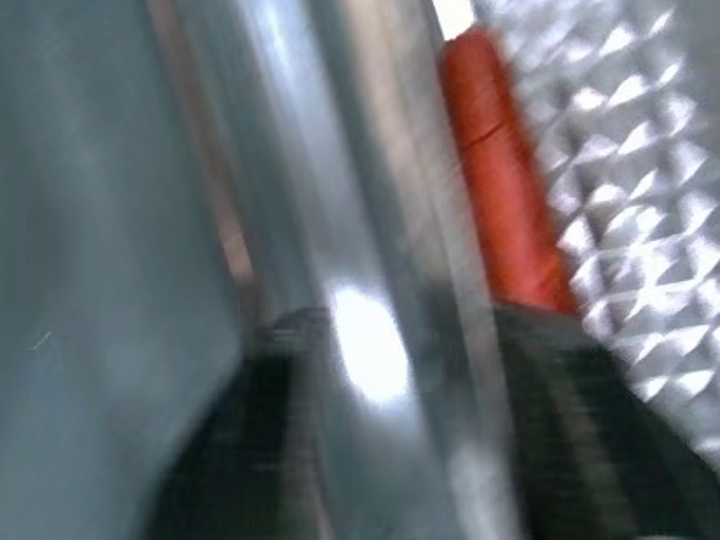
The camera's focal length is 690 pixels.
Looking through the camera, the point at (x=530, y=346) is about eight centimetres away.
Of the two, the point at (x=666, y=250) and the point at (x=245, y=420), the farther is the point at (x=666, y=250).
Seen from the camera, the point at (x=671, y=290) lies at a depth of twenty-three centimetres.
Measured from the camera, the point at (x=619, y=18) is twenty-two centimetres away.
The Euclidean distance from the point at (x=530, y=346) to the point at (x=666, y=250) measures eighteen centimetres.
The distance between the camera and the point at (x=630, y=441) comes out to seven centimetres.
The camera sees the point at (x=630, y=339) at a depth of twenty-four centimetres.
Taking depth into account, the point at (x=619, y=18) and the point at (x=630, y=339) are ten centimetres apart.
